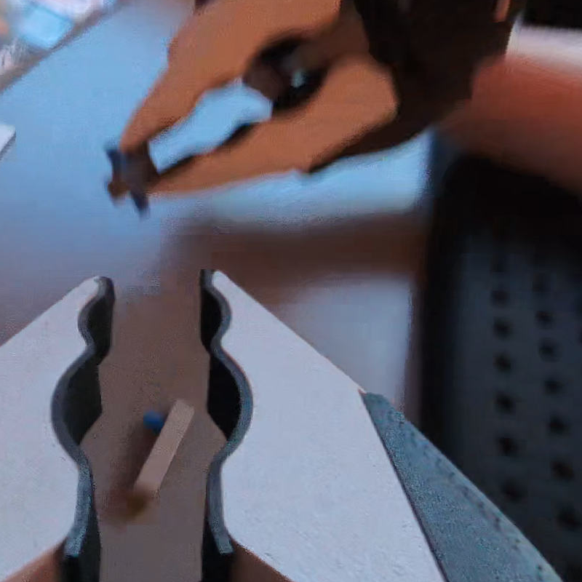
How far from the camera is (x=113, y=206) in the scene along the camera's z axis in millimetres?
270

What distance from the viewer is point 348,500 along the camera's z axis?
3.09 inches

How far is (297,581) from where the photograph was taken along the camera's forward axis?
66 millimetres

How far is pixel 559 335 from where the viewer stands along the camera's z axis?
1.031 feet

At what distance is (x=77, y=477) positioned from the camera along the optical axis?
0.074 meters

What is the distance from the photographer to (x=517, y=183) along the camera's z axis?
0.394 metres

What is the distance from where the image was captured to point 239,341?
0.107m

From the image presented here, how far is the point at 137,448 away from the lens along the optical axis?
20.0 centimetres
